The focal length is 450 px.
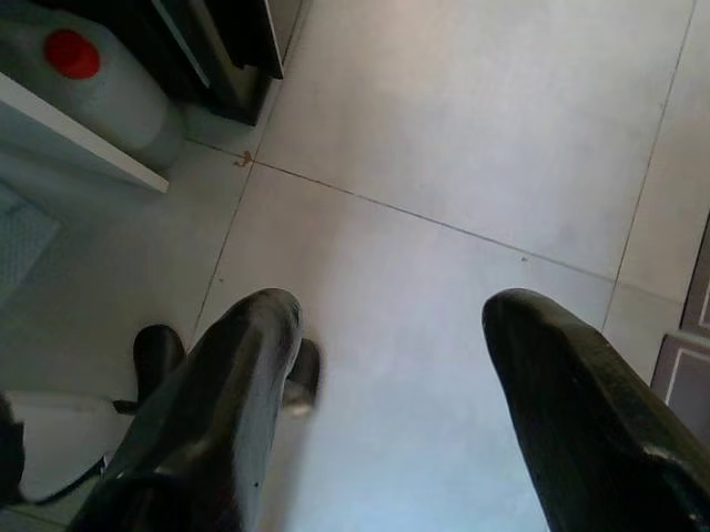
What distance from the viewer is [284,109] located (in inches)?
27.51

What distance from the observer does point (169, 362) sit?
666 millimetres

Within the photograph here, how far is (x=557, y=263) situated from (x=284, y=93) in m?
0.51

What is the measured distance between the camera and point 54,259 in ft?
2.23

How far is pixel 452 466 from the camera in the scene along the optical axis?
2.221ft

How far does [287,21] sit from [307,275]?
389mm

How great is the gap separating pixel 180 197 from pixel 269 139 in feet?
0.54

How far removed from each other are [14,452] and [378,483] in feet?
1.56

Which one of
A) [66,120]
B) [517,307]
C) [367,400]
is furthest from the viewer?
[367,400]

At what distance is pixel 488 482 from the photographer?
0.68m

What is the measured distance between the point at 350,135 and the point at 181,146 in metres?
0.26

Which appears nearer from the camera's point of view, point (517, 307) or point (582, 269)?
point (517, 307)

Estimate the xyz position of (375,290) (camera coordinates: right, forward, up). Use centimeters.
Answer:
(3.2, 69.1, -4.6)

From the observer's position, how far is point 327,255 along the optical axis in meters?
0.69

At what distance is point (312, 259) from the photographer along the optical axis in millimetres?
690

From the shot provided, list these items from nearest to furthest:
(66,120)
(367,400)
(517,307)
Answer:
(517,307) → (66,120) → (367,400)

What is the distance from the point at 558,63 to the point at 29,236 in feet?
2.89

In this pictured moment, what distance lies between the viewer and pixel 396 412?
678mm

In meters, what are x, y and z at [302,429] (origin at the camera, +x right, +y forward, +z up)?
(-0.079, 0.670, -0.253)

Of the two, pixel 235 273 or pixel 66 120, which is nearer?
pixel 66 120

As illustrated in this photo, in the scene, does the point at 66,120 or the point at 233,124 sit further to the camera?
the point at 233,124

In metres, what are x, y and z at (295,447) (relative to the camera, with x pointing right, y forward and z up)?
(-0.089, 0.668, -0.279)

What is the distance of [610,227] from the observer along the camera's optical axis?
2.345 feet
